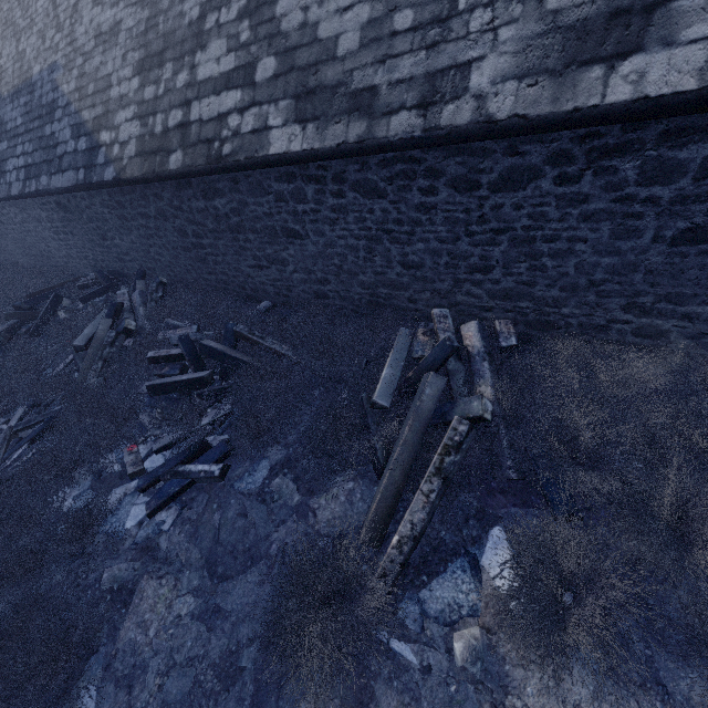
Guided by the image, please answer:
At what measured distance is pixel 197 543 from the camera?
13.7 feet

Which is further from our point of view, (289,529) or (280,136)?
(280,136)

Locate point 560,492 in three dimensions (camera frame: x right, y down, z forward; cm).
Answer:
(196, 132, 336)

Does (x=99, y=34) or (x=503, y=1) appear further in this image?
(x=99, y=34)

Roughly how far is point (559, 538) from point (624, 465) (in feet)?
3.20

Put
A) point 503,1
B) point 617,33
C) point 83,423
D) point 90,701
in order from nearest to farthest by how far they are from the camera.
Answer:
point 617,33 < point 503,1 < point 90,701 < point 83,423

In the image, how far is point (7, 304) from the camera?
1108 centimetres

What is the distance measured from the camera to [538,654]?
2787 mm

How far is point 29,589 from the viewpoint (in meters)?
4.22

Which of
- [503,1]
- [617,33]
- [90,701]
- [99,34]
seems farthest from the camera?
[99,34]

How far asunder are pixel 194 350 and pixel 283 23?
4.71 meters

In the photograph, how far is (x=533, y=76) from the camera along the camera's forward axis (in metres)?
2.85

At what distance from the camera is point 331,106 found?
3881mm

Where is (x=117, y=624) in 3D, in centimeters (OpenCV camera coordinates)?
(-255, 292, 382)

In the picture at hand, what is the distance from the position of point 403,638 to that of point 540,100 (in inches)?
180

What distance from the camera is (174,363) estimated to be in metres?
6.55

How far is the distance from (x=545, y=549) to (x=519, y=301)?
2738 millimetres

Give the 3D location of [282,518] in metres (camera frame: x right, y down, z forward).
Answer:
(-0.82, 1.90, 4.09)

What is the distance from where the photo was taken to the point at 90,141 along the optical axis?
6.82 m

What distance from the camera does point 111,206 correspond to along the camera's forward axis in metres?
7.45

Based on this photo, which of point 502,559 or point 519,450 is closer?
point 502,559

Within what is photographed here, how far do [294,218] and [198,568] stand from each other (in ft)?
15.2

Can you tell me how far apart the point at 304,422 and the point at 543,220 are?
3.59 meters
